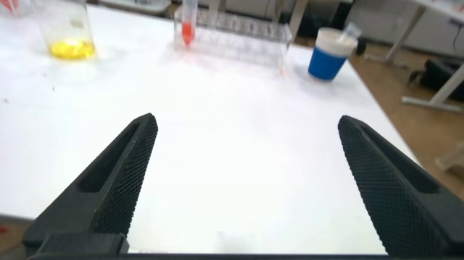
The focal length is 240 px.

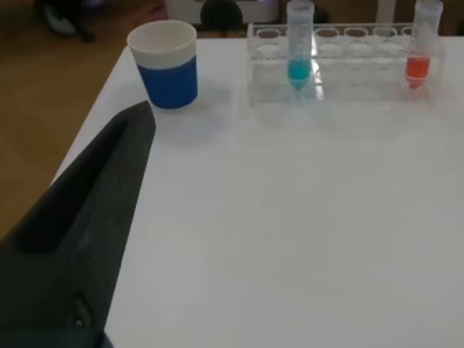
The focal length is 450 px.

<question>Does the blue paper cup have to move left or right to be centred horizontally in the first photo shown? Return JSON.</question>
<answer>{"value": "left"}</answer>
